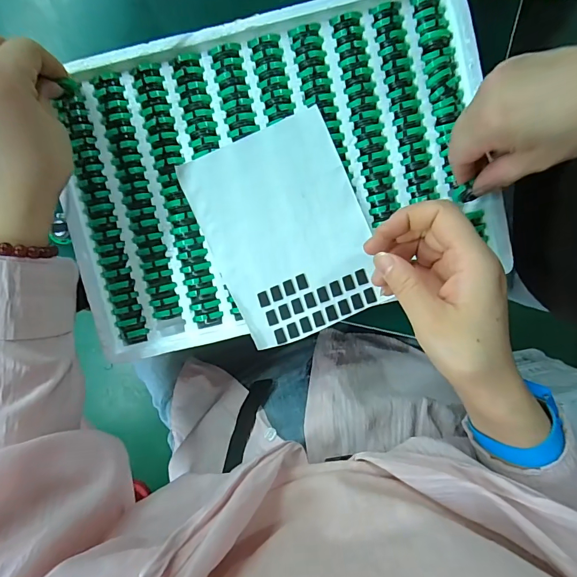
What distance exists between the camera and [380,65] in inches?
12.91

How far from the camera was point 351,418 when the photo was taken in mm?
328

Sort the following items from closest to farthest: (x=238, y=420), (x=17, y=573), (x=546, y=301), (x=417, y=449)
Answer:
(x=17, y=573) → (x=417, y=449) → (x=238, y=420) → (x=546, y=301)

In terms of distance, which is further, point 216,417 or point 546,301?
point 546,301

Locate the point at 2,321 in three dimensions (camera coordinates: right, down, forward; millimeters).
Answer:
(-190, 22, 263)

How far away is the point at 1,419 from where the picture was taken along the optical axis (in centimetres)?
25.9

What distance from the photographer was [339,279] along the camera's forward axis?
1.110 feet

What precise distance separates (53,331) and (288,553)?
0.225m

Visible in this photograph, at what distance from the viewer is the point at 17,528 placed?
0.832ft

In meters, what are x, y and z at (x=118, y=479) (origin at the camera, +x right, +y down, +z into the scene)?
(-0.141, 0.158, 0.328)

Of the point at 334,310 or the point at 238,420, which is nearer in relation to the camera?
the point at 334,310

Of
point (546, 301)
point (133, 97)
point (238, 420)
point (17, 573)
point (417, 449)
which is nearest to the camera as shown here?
point (17, 573)

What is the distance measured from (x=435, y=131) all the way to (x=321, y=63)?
0.361 ft

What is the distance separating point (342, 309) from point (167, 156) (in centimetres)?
19.7

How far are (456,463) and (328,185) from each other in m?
0.231

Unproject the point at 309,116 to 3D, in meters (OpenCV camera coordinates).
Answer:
(0.018, -0.143, 0.330)

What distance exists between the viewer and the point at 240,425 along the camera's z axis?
0.375 meters

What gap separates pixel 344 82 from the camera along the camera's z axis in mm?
330

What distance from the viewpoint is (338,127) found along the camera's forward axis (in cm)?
33.4

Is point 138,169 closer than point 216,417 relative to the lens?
Yes

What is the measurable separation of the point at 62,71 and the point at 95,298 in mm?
179

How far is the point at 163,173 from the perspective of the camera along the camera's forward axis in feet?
1.114

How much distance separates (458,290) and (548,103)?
0.387 feet
